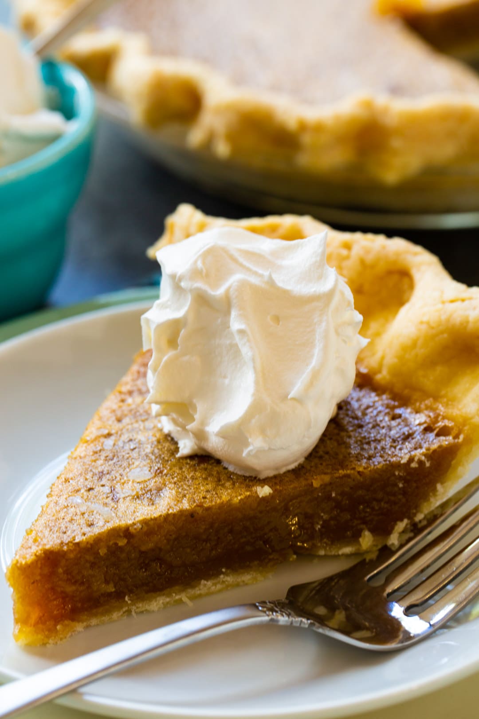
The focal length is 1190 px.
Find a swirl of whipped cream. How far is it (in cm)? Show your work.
Position in the image: (249, 348)
Edge pixels: (249, 234), (249, 473)
Apparent size = 473 − 234 = 239 px
Real size ≈ 5.2 cm
Distance = focal length × real size / apparent size = 1190 × 5.2 / 239 = 25.9 cm
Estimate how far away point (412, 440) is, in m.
0.267
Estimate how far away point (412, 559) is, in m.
0.256
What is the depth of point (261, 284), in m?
0.258
